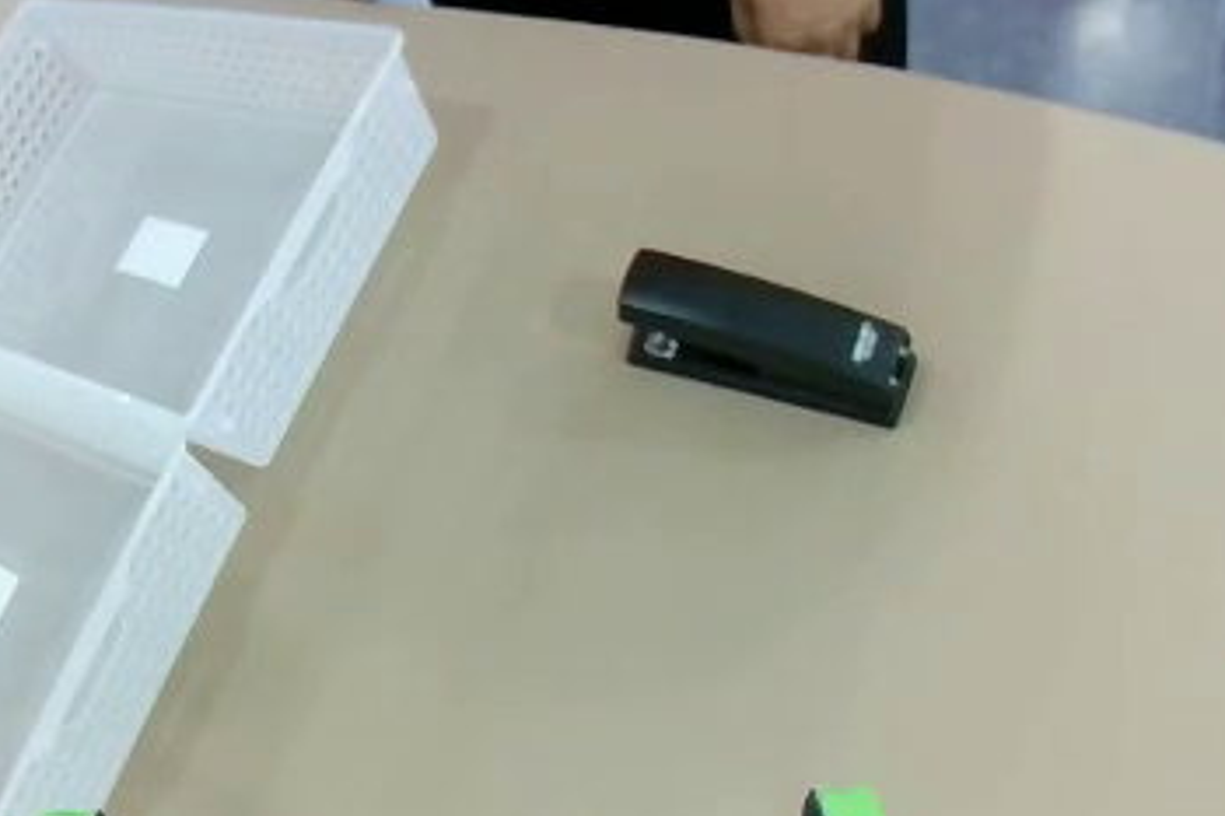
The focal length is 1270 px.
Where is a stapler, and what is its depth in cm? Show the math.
Pixel: (764, 330)
Endpoints: (617, 301), (912, 374)
Apparent span = sqrt((912 - 617)^2 + (374 - 301)^2) = 304 px
Physical span: about 11.8 cm
Depth = focal length * physical span / apparent span = 1270 * 11.8 / 304 = 49.3 cm
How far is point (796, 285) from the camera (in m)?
0.521
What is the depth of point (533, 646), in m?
0.506
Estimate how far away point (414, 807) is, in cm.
49.9
